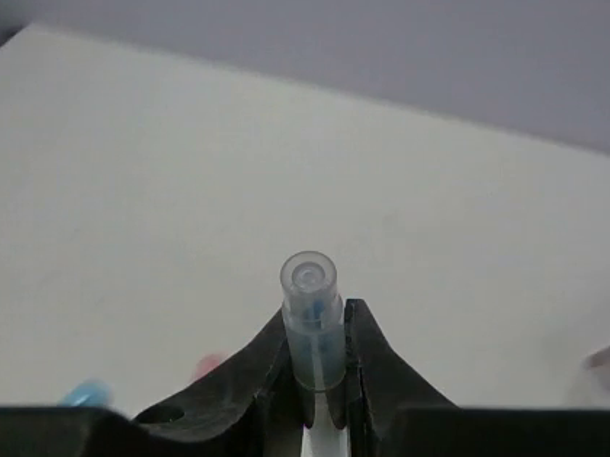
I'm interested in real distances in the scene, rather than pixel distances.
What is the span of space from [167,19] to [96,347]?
39.3 centimetres

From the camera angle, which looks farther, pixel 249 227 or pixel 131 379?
pixel 249 227

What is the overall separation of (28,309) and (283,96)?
33.5 centimetres

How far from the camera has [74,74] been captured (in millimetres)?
714

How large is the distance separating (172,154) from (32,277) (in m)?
0.180

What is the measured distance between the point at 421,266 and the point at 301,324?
387 millimetres

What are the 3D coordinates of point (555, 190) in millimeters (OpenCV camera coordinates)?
(233, -35, 514)

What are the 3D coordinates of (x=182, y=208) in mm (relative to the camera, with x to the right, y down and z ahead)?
(-117, -19, 561)

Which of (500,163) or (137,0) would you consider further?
(137,0)

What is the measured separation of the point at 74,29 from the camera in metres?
0.773

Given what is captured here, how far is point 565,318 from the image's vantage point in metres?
0.438

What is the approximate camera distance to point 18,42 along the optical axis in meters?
0.773

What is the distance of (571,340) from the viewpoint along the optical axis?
16.77 inches

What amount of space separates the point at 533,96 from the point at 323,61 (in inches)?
8.74

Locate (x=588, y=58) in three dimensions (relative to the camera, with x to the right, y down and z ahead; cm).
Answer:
(24.2, -14.5, 46.8)

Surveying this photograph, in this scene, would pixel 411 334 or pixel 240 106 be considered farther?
pixel 240 106

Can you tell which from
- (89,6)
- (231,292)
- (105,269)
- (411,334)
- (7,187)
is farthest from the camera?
(89,6)

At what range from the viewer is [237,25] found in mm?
632

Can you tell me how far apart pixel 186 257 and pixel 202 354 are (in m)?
0.100

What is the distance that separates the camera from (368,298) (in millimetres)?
474

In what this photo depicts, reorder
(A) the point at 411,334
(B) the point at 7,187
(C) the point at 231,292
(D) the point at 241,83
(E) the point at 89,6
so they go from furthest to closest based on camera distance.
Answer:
(E) the point at 89,6
(D) the point at 241,83
(B) the point at 7,187
(C) the point at 231,292
(A) the point at 411,334

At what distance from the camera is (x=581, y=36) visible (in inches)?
17.97

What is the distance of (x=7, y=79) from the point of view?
727 mm
